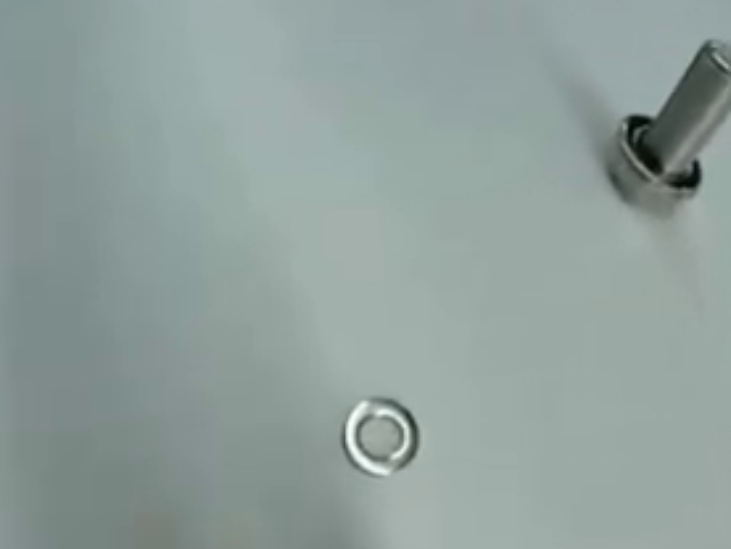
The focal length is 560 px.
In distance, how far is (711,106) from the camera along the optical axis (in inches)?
5.77

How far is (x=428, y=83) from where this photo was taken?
201 millimetres

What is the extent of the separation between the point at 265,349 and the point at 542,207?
0.100 meters

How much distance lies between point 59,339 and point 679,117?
0.653 feet

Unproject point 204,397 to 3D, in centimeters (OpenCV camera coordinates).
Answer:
(-4.0, 3.0, 13.4)

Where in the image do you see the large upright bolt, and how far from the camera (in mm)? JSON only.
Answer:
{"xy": [682, 120], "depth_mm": 156}

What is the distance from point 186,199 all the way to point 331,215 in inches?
1.73

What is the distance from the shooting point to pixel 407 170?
0.177 metres

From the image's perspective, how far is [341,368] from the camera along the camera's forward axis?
14.2 centimetres

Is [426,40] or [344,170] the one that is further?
[426,40]

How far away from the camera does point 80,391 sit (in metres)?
0.131

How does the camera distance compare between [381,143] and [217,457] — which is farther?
[381,143]

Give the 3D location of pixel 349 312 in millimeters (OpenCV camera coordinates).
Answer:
(-4, 10, 150)

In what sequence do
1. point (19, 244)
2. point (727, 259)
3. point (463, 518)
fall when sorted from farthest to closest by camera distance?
1. point (727, 259)
2. point (19, 244)
3. point (463, 518)

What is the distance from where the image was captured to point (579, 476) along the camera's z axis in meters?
0.134

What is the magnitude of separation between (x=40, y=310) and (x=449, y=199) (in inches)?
4.97

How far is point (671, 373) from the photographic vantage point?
0.153m

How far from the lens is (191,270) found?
5.96 inches
